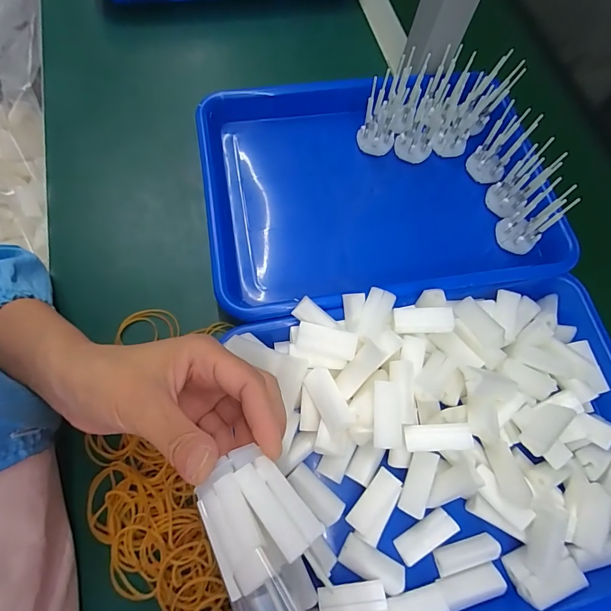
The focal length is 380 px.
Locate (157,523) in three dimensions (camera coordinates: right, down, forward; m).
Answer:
(-0.102, 0.150, 0.262)

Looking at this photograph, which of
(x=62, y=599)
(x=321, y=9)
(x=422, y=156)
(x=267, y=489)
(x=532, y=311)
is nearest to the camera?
(x=267, y=489)

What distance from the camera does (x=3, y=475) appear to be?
201 millimetres

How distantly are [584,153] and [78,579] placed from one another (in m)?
1.360

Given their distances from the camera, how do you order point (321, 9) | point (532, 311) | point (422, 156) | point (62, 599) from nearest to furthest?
point (62, 599)
point (532, 311)
point (422, 156)
point (321, 9)

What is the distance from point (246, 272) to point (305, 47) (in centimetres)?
35.1

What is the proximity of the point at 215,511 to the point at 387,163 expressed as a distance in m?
0.362

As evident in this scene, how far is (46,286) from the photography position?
12.71 inches

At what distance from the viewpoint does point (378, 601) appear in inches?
9.92

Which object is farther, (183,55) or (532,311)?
(183,55)

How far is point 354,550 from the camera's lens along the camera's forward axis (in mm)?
272

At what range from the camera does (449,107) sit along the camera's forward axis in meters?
0.388

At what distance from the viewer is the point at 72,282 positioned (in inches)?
13.67

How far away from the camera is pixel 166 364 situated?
0.696 ft

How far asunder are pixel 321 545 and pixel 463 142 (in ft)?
1.297

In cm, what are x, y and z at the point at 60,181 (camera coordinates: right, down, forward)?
(-25.1, -12.6, 38.8)

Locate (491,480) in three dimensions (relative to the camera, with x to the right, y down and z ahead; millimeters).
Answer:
(137, 129, 280)

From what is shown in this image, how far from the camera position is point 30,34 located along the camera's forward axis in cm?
45.6

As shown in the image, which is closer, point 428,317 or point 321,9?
point 428,317

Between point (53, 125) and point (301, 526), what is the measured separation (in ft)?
1.510

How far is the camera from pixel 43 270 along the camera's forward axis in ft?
1.060

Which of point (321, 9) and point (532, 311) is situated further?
point (321, 9)

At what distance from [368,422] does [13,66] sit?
0.558 metres
